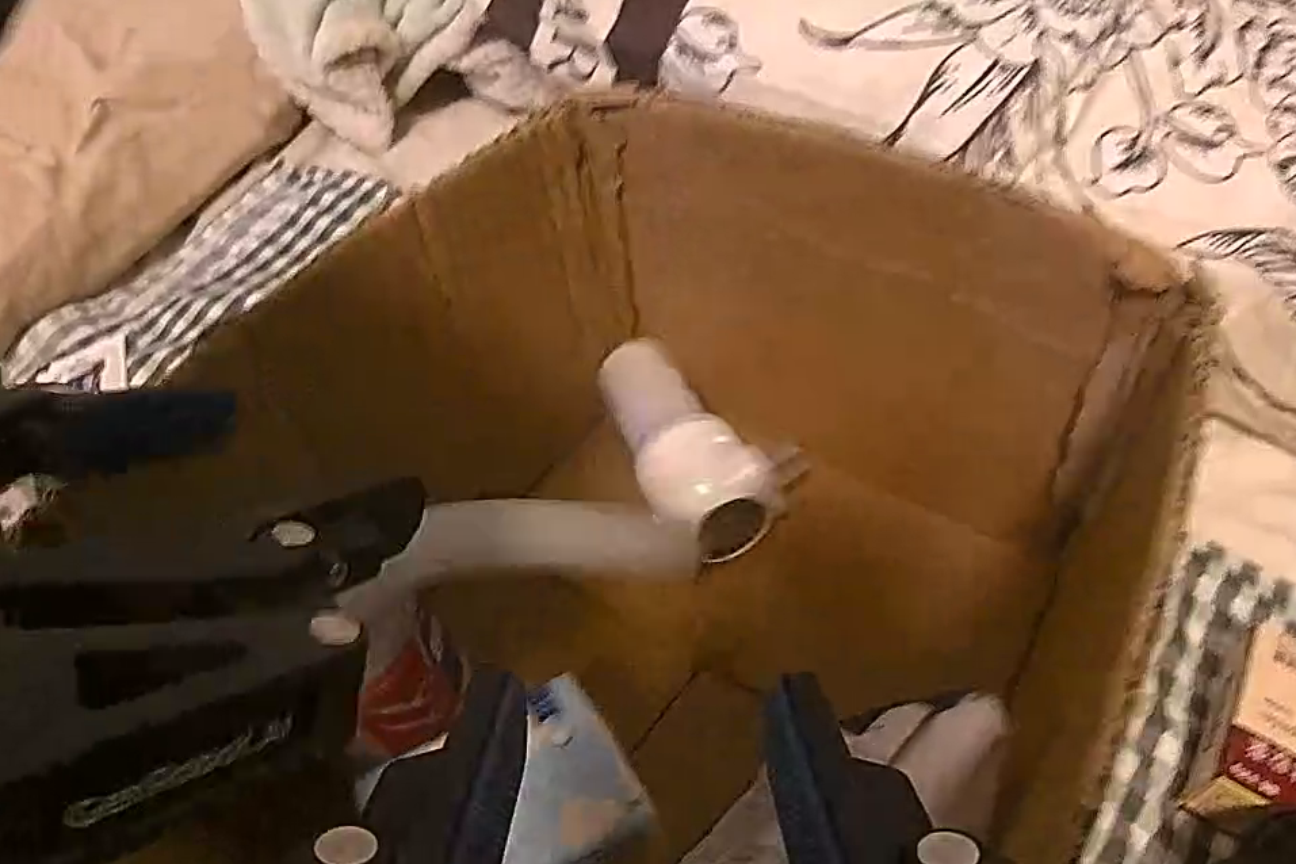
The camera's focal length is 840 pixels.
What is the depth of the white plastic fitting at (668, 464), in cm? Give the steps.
Actual span ≈ 4.1 cm
Endpoints: (642, 495), (713, 413)
Span in pixels = √((713 - 642)² + (495 - 413)²) = 108 px
Distance from the camera = focal length · actual span / span in pixels = 840 · 4.1 / 108 = 31.9 cm
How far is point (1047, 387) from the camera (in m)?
0.247
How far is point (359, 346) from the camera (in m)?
0.246
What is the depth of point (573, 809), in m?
0.209
